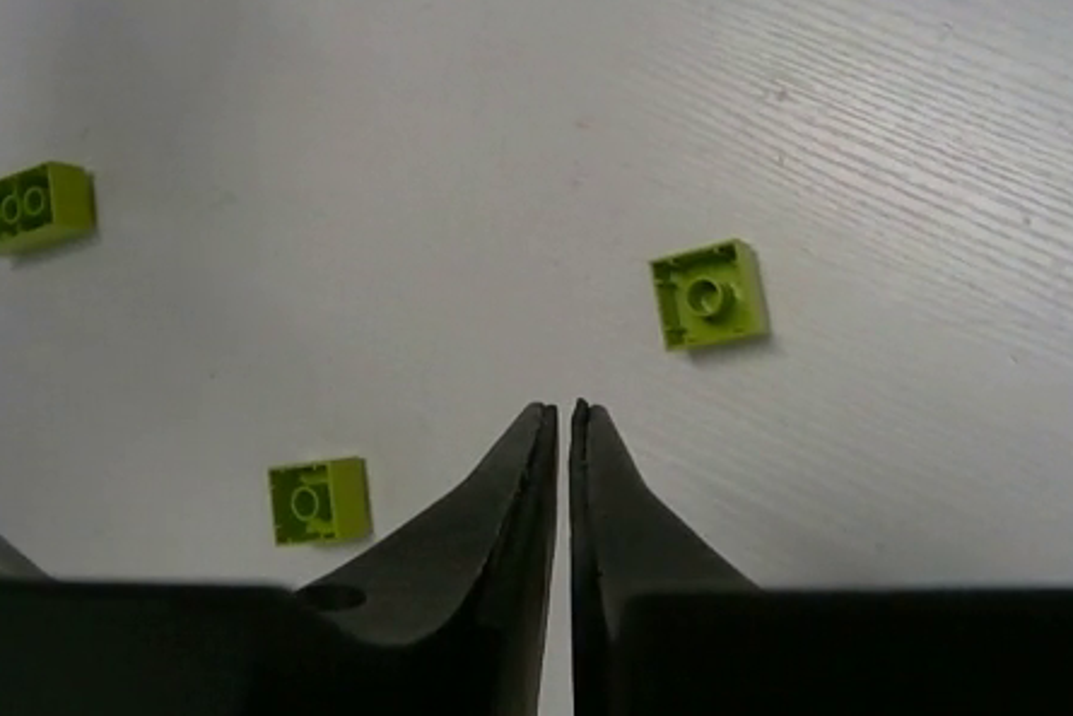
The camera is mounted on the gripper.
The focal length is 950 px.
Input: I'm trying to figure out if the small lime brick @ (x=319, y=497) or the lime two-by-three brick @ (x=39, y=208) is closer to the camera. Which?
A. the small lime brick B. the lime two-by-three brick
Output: A.
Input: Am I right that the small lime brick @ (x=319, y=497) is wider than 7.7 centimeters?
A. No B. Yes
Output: A.
